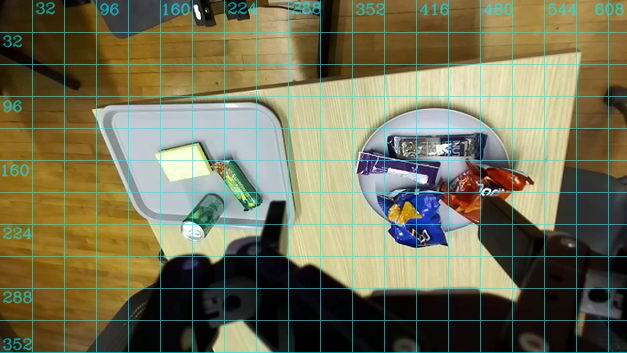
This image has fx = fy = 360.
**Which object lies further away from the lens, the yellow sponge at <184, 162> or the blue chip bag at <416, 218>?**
the yellow sponge

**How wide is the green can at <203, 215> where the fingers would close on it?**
53 mm

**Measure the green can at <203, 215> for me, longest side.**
113 mm

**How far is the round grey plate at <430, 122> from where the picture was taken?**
615 mm

